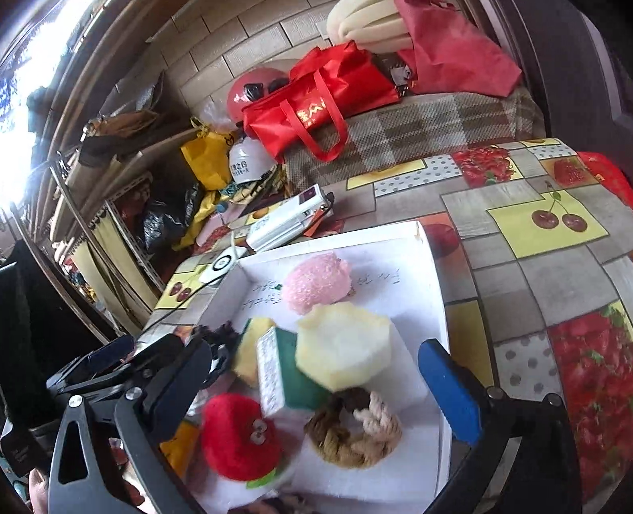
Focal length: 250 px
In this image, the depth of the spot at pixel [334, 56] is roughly 46.3 cm.
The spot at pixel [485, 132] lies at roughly 42.6 cm from the camera.
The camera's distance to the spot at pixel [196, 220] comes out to 88.3 cm.
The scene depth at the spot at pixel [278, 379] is 14.5 cm.
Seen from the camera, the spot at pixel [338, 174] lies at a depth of 64.0 cm.
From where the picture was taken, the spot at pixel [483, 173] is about 31.9 cm away.
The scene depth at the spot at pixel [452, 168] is 35.9 cm.
